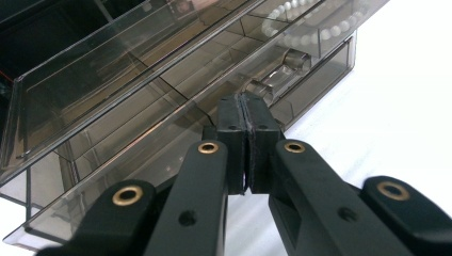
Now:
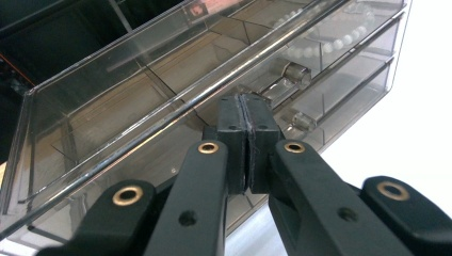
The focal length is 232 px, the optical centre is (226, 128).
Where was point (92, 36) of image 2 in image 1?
[77, 36]
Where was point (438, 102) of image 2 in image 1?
[393, 76]
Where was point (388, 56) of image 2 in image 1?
[346, 35]
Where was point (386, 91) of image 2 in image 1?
[349, 68]
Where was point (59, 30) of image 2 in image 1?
[43, 30]
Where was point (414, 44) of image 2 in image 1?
[376, 26]
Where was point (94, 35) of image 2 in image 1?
[79, 34]
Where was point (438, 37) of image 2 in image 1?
[396, 20]
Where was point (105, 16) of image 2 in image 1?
[89, 14]
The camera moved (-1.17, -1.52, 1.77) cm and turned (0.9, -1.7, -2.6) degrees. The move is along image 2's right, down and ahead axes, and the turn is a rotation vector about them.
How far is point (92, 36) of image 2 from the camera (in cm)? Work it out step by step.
Same point in image 1: (77, 36)
Lens distortion: small
Corrected for the turn = (77, 36) rotated by (-0.9, 1.7, 2.6) degrees = (92, 35)
Parallax in y = 35 - 36 = -1 px, too small to triangulate
Depth ~ 129.6 cm
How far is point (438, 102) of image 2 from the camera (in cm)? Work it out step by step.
Same point in image 1: (393, 76)
Lens distortion: small
Corrected for the turn = (393, 76) rotated by (-0.9, 1.7, 2.6) degrees = (405, 87)
Parallax in x = 405 - 438 = -33 px
Pixels from centre = 405 - 226 = 179 px
Depth = (focal length * move right - pixels from centre * move ahead) / parallax = (232 * (-1.17) - 179 * 1.77) / (-33) = (-271.44 - 316.83) / (-33) = -588.27 / (-33) = 17.8 cm
